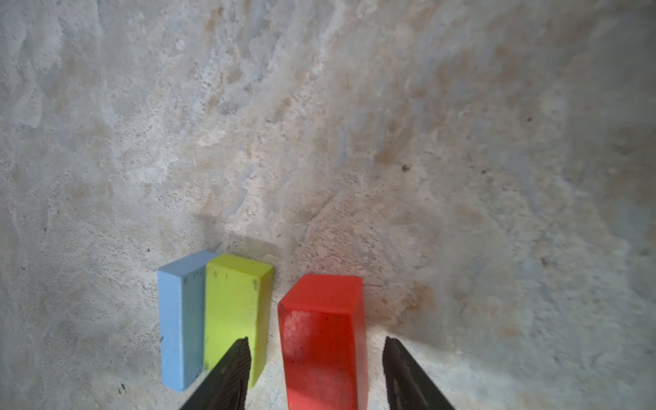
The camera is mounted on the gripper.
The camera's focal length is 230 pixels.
If the robot shifts sideways to the camera's right, does it go away from or toward the blue block @ (181, 276)?
Answer: away from
After rotating the photo 90 degrees counterclockwise, is the red block @ (322, 306) higher or lower than the blue block @ (181, 276)?
Answer: higher
